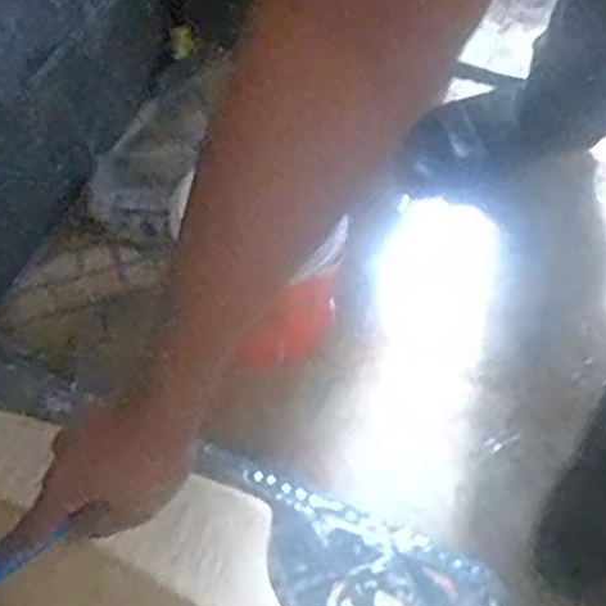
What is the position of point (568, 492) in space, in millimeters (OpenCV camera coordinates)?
(278, 194, 1022)

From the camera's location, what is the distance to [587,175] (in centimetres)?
127.4

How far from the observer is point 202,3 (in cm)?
124.7

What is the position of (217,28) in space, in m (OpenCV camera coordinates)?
(-0.128, -0.410, 1.284)

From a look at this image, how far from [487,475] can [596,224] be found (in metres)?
0.41

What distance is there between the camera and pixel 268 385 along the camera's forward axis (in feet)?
3.50

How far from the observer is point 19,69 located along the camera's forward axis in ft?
3.16

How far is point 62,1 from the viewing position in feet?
3.24

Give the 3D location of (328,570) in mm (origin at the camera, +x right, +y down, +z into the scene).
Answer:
(16, 203, 737)

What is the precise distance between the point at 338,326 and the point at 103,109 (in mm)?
431

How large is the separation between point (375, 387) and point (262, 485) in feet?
1.22

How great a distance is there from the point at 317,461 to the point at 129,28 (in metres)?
0.61

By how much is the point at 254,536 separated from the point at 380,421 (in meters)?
0.39

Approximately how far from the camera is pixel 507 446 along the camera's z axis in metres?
1.05

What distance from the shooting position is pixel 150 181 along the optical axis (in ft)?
3.95

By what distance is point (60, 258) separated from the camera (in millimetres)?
1140

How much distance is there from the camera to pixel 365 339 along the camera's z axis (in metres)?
1.15
